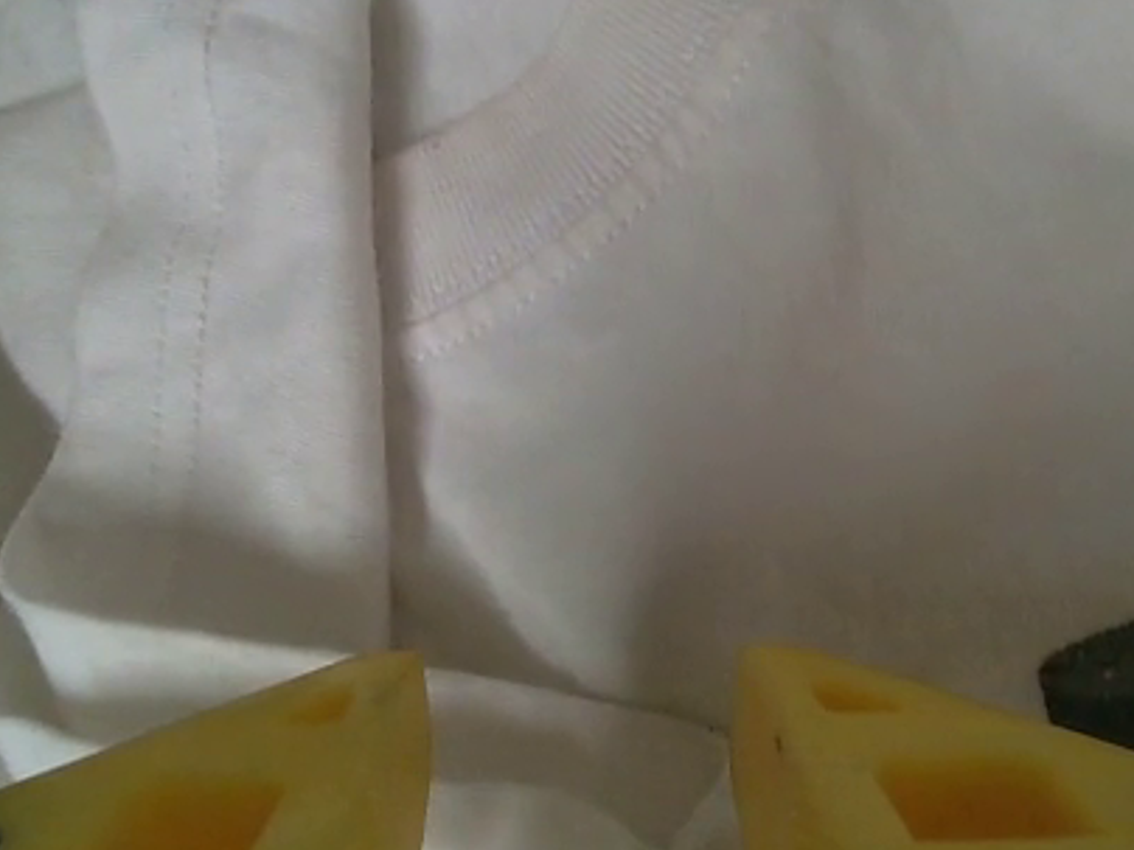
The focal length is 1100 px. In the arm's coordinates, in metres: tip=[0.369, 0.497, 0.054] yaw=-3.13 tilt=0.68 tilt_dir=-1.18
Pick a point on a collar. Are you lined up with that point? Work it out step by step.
Collar: pixel (644, 88)
Going straight down, the gripper lands at: (658, 647)
Offset right in the picture ≈ 0.001 m
Offset up in the picture ≈ 0.066 m
Picture right, in the arm's axes = (cos(yaw), sin(yaw)) = (cos(-3.13), sin(-3.13)) = (-1.000, -0.012)
Picture up, in the arm's axes = (-sin(yaw), cos(yaw)) = (0.012, -1.000)
Move = offset right × picture right + offset up × picture up = 0.001 × (-1.000, -0.012) + 0.066 × (0.012, -1.000) = (0.000, -0.066) m
Goal = tip + move = (0.369, 0.497) + (0.000, -0.066) = (0.369, 0.431) m
Length of the move = √(0.000² + (-0.066)²) = 0.066 m
Lined up (within 0.02 m)? 0.066 ≥ 0.02, so no
